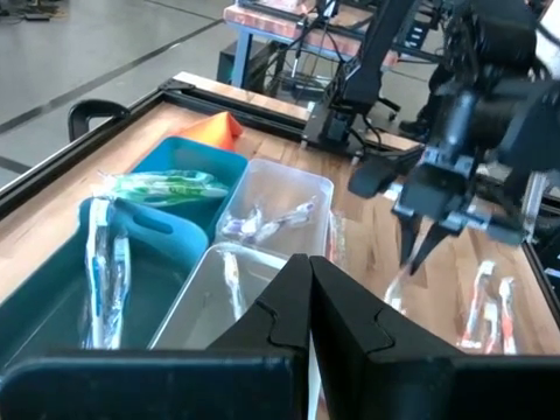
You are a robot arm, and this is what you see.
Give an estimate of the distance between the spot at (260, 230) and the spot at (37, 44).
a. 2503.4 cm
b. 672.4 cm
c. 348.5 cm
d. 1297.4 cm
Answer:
c. 348.5 cm
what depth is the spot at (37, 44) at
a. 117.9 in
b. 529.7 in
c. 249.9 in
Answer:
a. 117.9 in
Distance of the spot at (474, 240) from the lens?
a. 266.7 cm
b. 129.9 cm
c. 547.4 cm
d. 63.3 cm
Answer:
d. 63.3 cm
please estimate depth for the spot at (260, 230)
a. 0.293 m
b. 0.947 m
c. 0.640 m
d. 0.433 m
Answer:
d. 0.433 m
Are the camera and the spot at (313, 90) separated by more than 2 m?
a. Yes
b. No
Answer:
a. Yes
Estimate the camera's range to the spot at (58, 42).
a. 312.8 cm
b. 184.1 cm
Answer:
a. 312.8 cm
